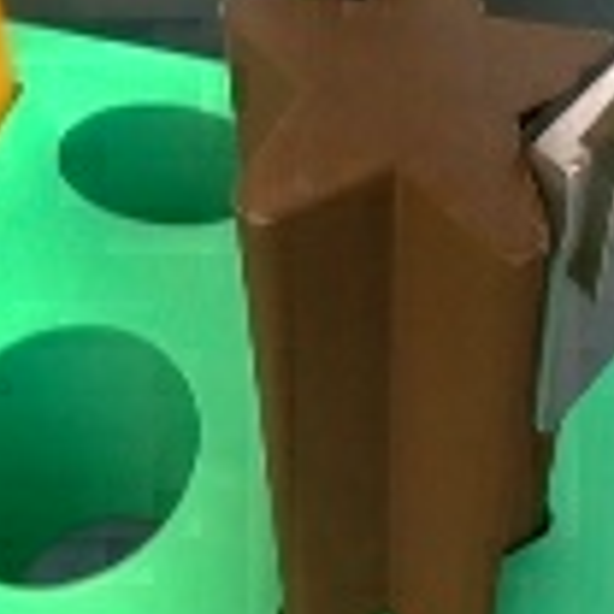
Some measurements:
<question>Please estimate how far the surface at (239, 274) lies from the surface at (327, 587).
(1) 8.0 centimeters (2) 11.7 centimeters</question>
<answer>1</answer>
<question>How far off is the surface at (262, 262) from whoever took this picture?
(1) 11.9 centimeters (2) 5.7 centimeters (3) 2.8 centimeters</question>
<answer>1</answer>
<question>Is the surface at (91, 180) in excess of 58 centimeters from the lens?
(1) Yes (2) No</question>
<answer>2</answer>
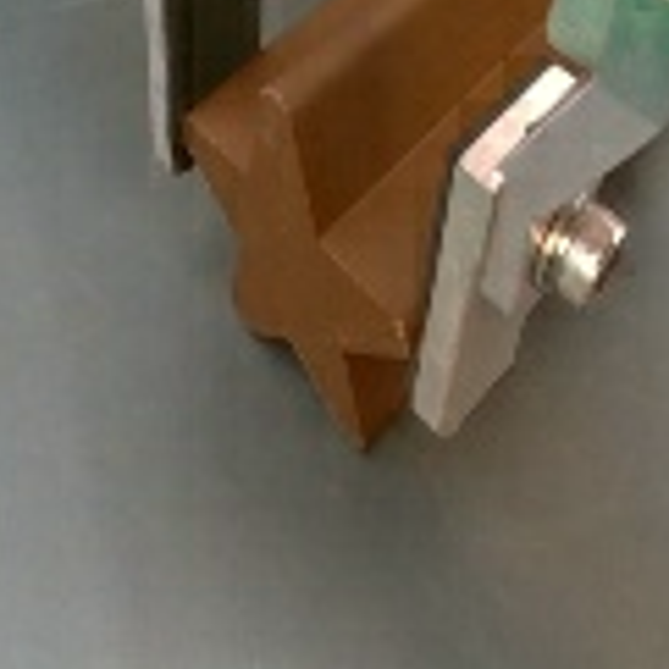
<question>Please estimate how far the surface at (212, 367) lies from the surface at (533, 273).
(1) 3.4 centimeters (2) 1.6 centimeters (3) 7.3 centimeters (4) 0.8 centimeters</question>
<answer>3</answer>
<question>How far off is the surface at (367, 152) from whoever took this picture?
(1) 14.5 centimeters (2) 6.8 centimeters (3) 21.2 centimeters (4) 9.9 centimeters</question>
<answer>1</answer>
<question>Is the surface at (212, 367) in excess of 10 centimeters from the lens?
(1) Yes (2) No</question>
<answer>1</answer>
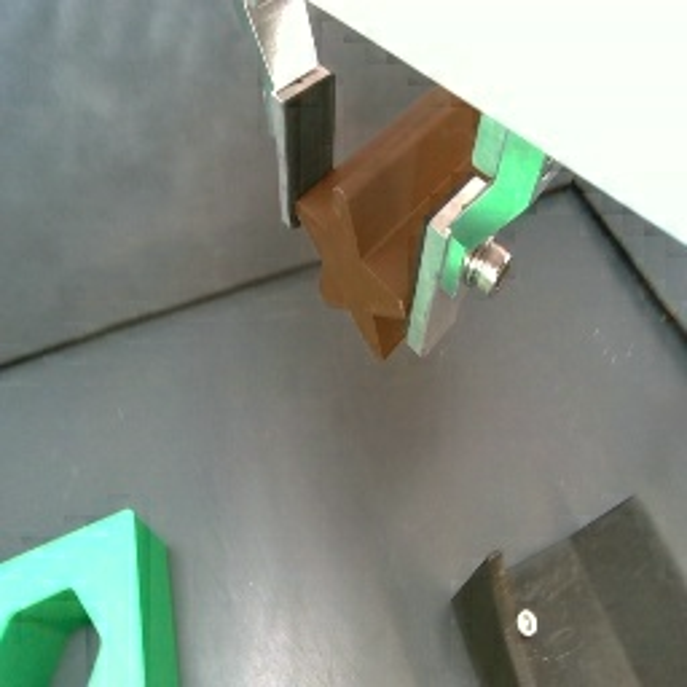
<question>Please estimate how far the surface at (425, 661) lies from the surface at (366, 556).
(1) 5.2 centimeters (2) 9.3 centimeters (3) 2.9 centimeters (4) 16.8 centimeters</question>
<answer>1</answer>
<question>How far off is the surface at (20, 140) from whoever took this picture?
(1) 28.7 centimeters (2) 51.8 centimeters</question>
<answer>1</answer>
<question>Is the surface at (248, 454) in excess of 20 centimeters from the lens?
(1) No (2) Yes</question>
<answer>2</answer>
